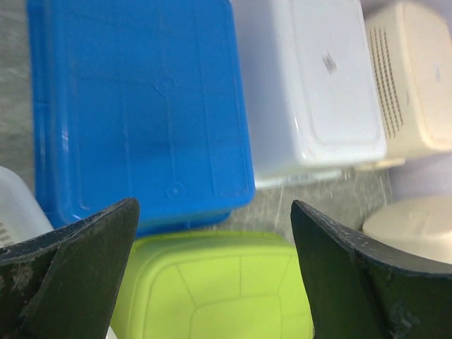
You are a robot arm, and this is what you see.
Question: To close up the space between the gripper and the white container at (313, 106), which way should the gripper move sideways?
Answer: right

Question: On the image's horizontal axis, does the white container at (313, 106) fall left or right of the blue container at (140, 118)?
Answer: right

